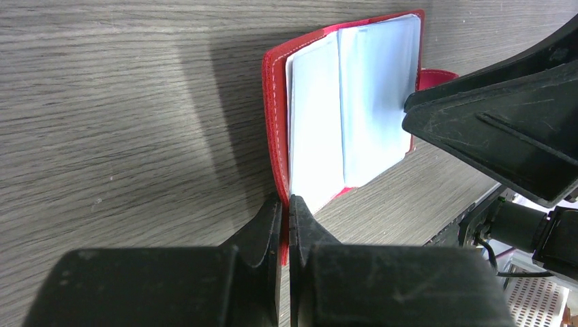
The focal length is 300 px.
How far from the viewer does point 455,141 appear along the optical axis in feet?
0.522

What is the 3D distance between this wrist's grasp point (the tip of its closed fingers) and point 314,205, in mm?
27

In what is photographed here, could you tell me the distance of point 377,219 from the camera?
9.63 inches

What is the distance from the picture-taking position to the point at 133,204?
0.116 m

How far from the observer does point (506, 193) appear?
467 millimetres

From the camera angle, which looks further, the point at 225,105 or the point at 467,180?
the point at 467,180

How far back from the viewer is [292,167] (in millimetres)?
142

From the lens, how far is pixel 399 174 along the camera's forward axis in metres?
0.248

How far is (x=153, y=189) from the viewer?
0.392ft

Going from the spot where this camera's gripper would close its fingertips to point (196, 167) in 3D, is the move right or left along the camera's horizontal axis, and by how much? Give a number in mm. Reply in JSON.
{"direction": "left", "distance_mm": 37}

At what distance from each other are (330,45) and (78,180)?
12.4 cm

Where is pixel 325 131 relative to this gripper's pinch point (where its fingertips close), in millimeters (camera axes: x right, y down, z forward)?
(23, -36, 11)

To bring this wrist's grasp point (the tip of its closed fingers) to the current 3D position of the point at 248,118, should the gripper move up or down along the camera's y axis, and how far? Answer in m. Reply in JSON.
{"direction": "up", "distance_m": 0.040}

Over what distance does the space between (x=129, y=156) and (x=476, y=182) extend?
416 mm

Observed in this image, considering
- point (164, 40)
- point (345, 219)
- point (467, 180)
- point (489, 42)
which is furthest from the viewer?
point (467, 180)

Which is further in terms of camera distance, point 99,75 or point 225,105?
point 225,105

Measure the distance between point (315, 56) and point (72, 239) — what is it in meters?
0.126

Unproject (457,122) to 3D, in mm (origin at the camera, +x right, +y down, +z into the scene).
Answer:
(89, -22, 155)

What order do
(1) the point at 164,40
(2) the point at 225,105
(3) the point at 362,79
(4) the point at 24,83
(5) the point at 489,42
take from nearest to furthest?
(4) the point at 24,83, (1) the point at 164,40, (2) the point at 225,105, (3) the point at 362,79, (5) the point at 489,42

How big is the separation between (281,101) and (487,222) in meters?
0.438

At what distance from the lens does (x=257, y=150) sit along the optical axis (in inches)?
5.82

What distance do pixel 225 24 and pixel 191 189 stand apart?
0.071 meters

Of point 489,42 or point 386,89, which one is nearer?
point 386,89

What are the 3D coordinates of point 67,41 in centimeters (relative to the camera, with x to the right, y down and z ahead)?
(-6.9, -3.8, 9.0)

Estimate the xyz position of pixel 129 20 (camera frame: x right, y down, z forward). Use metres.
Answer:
(-0.054, -0.049, 0.098)

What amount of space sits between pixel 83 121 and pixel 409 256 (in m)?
0.108

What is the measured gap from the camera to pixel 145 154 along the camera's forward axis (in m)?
0.114
